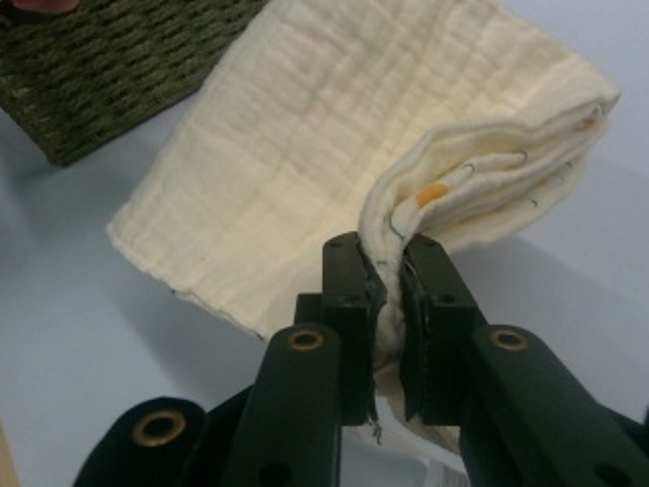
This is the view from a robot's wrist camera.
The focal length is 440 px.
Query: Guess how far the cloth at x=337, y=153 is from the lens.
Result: 16.5 centimetres
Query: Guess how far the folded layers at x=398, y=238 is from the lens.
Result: 9.9 centimetres
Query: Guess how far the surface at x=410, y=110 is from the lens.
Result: 16.6 centimetres
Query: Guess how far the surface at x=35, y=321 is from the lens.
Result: 24.4 centimetres
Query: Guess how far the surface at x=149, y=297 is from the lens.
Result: 23.9 centimetres
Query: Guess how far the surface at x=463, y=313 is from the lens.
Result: 7.5 centimetres
